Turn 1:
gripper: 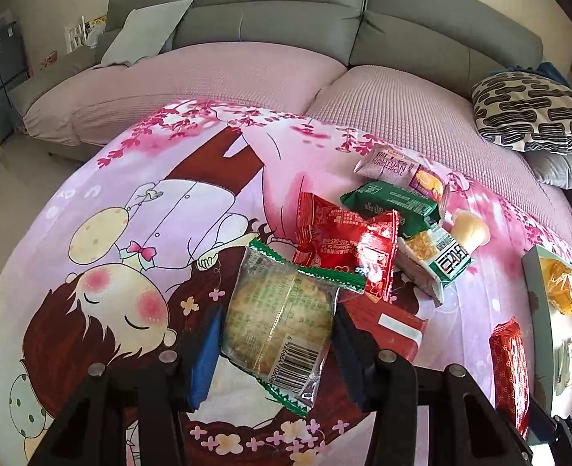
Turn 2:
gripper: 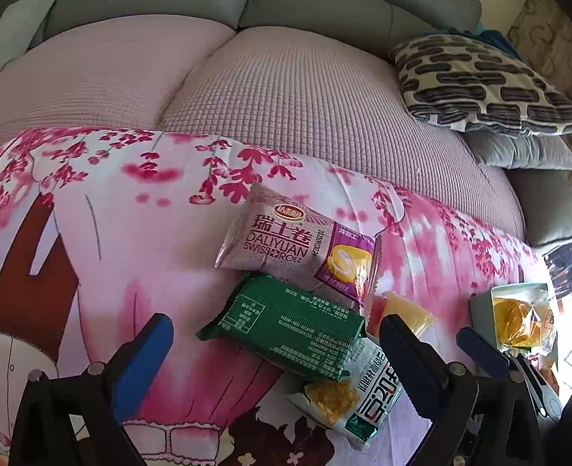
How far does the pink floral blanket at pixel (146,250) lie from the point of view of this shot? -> Approx. 13.7 cm
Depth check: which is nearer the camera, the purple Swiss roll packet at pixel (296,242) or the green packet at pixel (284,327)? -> The green packet
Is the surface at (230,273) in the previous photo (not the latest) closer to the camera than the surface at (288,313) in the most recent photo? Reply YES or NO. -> NO
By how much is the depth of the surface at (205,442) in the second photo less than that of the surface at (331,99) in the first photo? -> 31.8 cm
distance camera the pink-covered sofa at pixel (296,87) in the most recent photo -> Approx. 28.6 cm
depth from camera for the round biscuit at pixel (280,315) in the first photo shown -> Approx. 10.3 cm
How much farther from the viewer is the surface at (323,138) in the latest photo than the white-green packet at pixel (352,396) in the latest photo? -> Approx. 14.1 cm
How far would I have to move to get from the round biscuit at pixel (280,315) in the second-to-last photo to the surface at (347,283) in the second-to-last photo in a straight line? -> Approx. 3.6 cm
